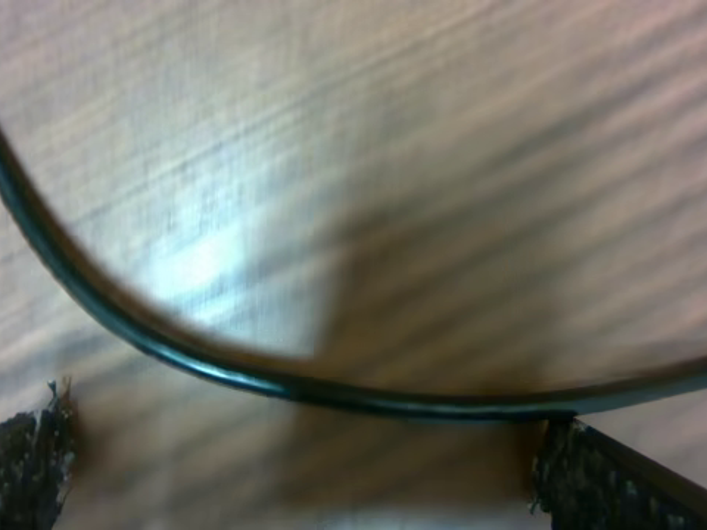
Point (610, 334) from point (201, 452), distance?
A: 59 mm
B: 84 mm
B: 84 mm

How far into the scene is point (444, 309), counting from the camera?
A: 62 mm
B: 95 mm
B: 95 mm

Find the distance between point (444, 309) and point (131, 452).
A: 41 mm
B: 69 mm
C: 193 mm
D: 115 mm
B: 69 mm

